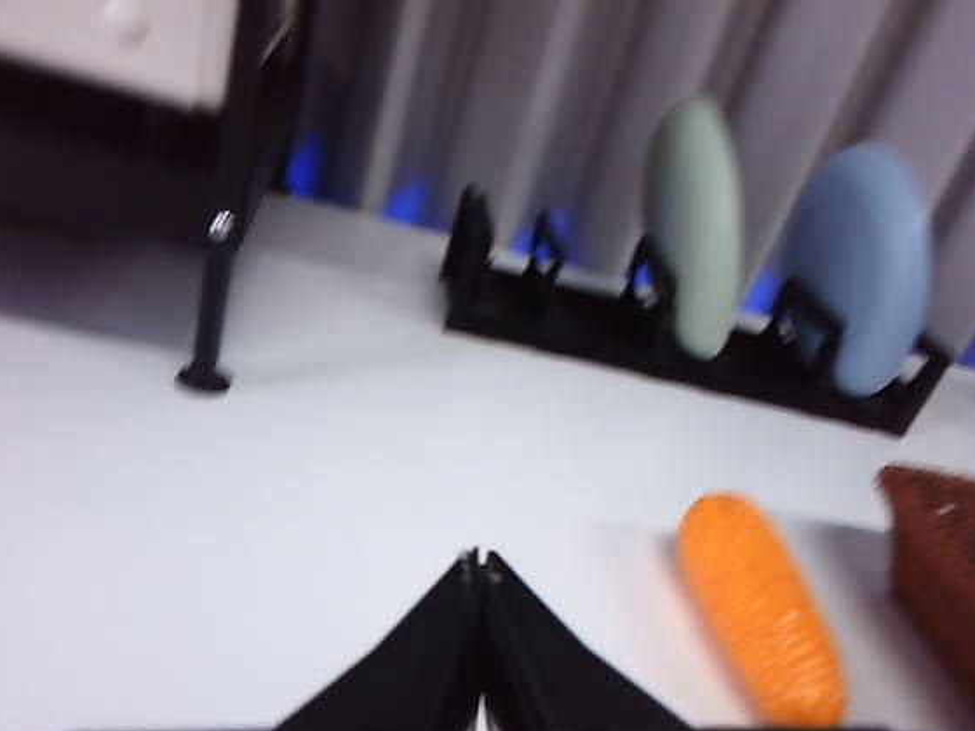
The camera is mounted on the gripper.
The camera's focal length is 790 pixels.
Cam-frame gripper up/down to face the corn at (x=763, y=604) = down
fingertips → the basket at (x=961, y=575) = 34.6 centimeters
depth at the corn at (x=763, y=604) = 34.7 centimeters
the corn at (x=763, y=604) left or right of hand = right
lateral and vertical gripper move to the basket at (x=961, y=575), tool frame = 23.3 centimeters to the right / 13.3 centimeters down
